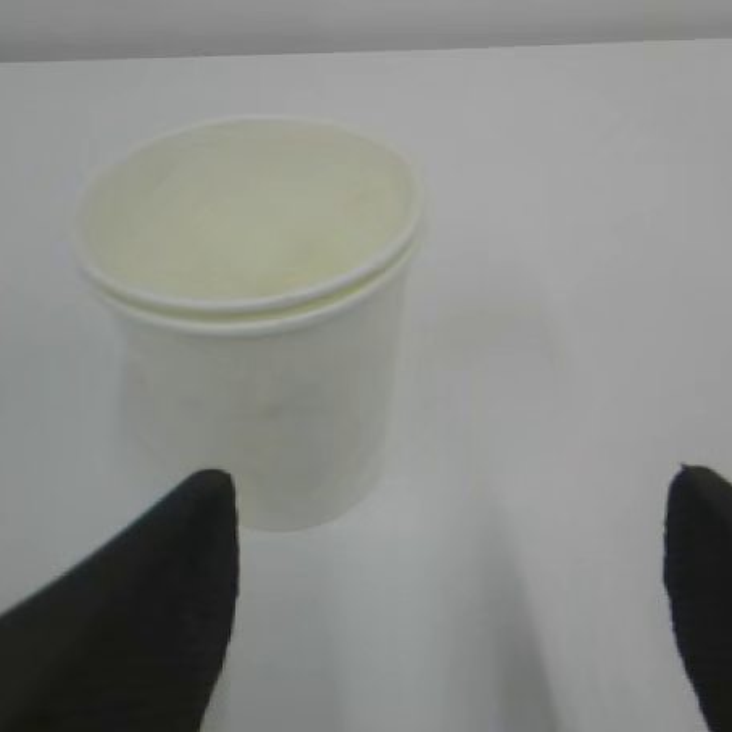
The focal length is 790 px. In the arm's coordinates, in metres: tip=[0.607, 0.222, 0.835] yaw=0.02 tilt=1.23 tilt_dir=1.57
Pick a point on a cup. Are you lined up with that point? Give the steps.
Cup: pixel (266, 386)
Going straight down, the gripper lands at: (428, 727)
Offset right in the image ≈ -0.038 m
Offset up in the image ≈ 0.050 m
Image right, in the arm's axes = (cos(yaw), sin(yaw)) = (cos(0.02), sin(0.02)) = (1.000, 0.020)
Image up, in the arm's axes = (-sin(yaw), cos(yaw)) = (-0.020, 1.000)
Move = offset right · image right + offset up · image up = -0.038 · (1.000, 0.020) + 0.050 · (-0.020, 1.000) = (-0.039, 0.049) m
Goal = tip + move = (0.607, 0.222) + (-0.039, 0.049) = (0.568, 0.271) m
Length of the move = √((-0.039)² + 0.049²) = 0.063 m
Lined up (within 0.02 m)? 0.063 ≥ 0.02, so no
